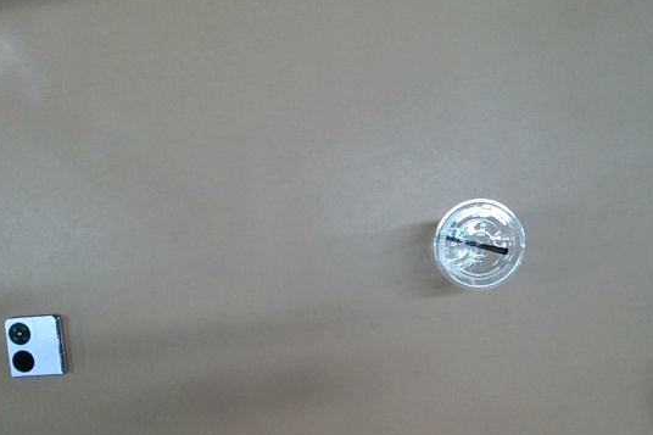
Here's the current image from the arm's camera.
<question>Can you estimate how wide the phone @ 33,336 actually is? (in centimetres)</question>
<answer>8.2cm</answer>
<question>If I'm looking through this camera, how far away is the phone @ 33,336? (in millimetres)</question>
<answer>656mm</answer>
